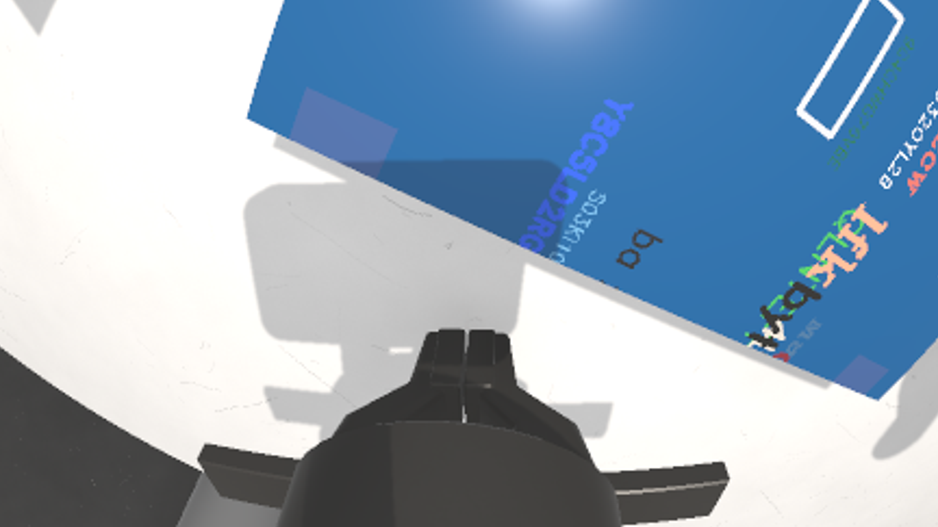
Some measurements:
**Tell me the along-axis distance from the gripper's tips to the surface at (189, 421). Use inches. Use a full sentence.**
The approach-axis offset between the TCP and the surface at (189, 421) is 0.5 in.

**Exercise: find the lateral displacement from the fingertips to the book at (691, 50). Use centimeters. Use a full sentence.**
The lateral offset of the book at (691, 50) from the gripper fingertips is 4.5 cm to the right.

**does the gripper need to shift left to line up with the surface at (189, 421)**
yes

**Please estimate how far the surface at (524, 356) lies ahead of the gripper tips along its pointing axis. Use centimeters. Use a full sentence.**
The axial distance from the jaws to the surface at (524, 356) is 0.8 cm.

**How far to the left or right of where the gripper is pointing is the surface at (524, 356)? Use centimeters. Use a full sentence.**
The side offset from the fingertips to the surface at (524, 356) works out to 1.6 cm to the right.

